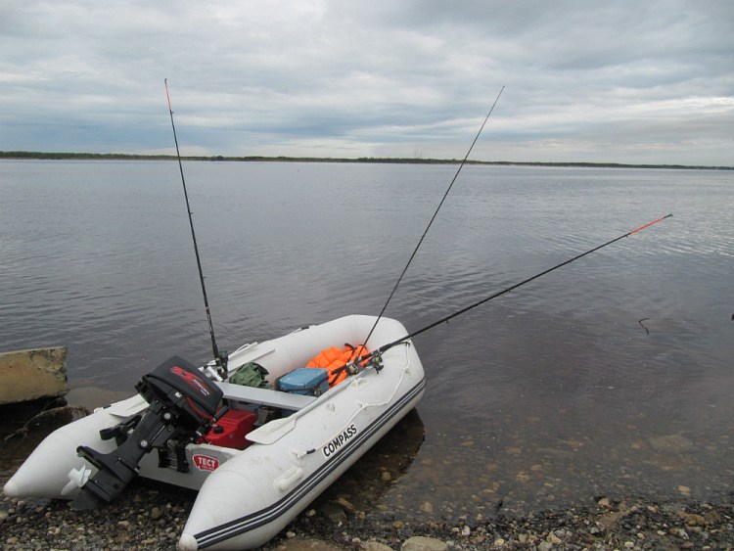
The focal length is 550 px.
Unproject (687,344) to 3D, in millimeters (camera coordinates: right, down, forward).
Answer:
(5105, 1091, 8750)

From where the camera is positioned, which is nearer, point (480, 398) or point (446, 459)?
point (446, 459)

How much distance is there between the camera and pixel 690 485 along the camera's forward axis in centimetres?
490

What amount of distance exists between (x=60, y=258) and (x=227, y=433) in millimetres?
12270

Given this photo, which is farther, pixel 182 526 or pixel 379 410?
pixel 379 410

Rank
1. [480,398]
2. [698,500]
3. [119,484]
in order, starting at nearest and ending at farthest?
[119,484], [698,500], [480,398]

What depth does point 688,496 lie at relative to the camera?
4727mm

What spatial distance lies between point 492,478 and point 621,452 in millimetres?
1484

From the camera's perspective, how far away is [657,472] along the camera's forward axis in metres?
5.14

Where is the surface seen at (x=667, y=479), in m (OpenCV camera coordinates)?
(2.75, 1.86, 5.02)

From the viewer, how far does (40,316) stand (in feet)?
32.0

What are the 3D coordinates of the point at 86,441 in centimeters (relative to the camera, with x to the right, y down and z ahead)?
(-219, 130, 429)

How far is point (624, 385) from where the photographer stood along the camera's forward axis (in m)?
7.25

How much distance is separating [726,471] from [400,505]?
10.2ft

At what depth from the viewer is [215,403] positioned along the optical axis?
4.22m

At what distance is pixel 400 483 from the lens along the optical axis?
4992 millimetres

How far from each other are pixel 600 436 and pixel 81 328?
799 cm

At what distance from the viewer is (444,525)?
436cm

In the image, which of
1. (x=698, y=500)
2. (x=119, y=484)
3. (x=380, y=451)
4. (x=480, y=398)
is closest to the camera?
(x=119, y=484)

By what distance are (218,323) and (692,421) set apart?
7.31 m

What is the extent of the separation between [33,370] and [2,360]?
31 cm

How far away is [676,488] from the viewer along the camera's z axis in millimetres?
4848

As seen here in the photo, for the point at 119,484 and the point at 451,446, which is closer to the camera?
the point at 119,484
